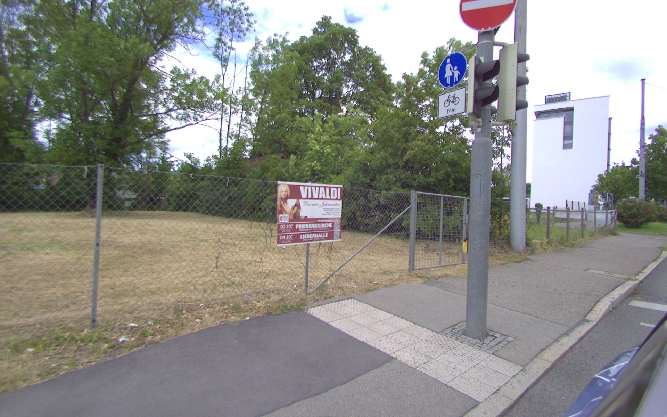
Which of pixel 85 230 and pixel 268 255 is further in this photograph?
pixel 85 230

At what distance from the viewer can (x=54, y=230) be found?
1017 centimetres

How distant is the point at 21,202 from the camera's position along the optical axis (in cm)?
2341

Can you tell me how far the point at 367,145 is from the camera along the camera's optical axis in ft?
43.8

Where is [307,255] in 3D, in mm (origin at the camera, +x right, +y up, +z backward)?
(-494, -1157, -8099)

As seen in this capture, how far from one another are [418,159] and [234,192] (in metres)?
10.9

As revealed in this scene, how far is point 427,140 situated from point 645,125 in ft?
92.3

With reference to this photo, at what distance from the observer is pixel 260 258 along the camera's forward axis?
7195 millimetres

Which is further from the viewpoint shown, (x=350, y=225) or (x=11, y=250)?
(x=350, y=225)

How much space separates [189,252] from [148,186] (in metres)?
28.6

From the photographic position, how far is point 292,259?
299 inches

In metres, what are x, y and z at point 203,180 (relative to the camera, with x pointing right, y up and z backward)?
(-9.45, 1.75, -25.88)

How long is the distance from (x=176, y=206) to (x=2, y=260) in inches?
714

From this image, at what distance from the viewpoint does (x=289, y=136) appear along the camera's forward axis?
2124cm

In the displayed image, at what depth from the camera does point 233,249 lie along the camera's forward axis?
8022 mm

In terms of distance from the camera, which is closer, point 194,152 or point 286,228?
point 286,228

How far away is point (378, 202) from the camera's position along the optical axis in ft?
38.0

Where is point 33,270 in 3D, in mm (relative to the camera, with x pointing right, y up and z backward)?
(-4755, -1020, -5544)

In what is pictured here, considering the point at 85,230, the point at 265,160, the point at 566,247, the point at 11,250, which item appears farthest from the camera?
the point at 265,160

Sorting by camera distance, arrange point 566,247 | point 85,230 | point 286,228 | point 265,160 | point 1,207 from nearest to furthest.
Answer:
1. point 286,228
2. point 85,230
3. point 566,247
4. point 265,160
5. point 1,207

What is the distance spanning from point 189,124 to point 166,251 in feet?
36.7

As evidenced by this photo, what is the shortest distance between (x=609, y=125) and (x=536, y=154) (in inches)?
542

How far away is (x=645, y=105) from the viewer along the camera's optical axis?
89.4 feet
